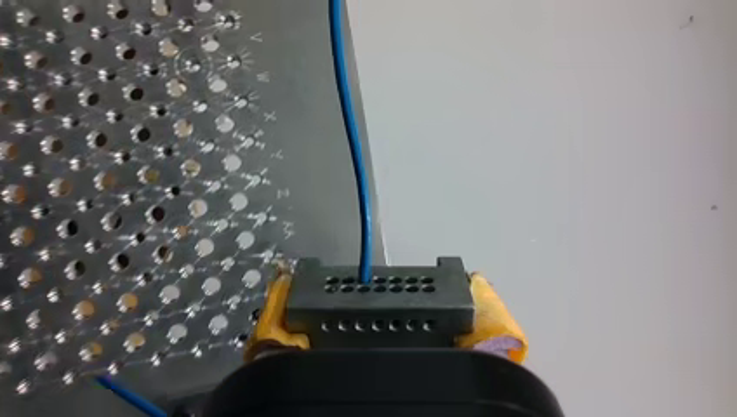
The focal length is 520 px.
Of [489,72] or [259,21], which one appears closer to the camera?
[259,21]

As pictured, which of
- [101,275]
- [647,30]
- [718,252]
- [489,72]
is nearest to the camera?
[101,275]

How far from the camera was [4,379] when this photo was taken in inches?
9.68

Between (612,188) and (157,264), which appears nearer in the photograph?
(157,264)

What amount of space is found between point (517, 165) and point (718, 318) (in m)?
0.187

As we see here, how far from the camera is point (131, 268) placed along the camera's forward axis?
25.8cm

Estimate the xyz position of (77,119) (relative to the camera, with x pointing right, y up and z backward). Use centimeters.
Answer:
(-14.1, 5.0, -25.2)

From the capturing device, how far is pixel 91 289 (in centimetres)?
25.4

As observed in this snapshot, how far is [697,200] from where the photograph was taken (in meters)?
0.350

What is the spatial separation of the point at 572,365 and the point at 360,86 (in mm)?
219

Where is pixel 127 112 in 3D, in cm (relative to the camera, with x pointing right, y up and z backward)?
(-11.9, 5.4, -25.7)

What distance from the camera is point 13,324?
24.7 centimetres

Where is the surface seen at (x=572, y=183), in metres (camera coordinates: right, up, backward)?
(0.126, 0.025, -0.327)

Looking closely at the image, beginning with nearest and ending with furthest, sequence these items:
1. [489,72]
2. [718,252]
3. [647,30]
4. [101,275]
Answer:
1. [101,275]
2. [489,72]
3. [647,30]
4. [718,252]

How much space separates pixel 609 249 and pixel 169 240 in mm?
264

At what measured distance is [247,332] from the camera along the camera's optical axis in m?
0.270

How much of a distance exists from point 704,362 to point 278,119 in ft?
1.074

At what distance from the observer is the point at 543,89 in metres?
0.319

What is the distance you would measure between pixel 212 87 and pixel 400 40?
0.348ft

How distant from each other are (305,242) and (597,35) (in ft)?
0.727

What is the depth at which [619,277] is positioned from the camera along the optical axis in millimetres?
340

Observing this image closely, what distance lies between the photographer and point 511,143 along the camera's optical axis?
1.035ft
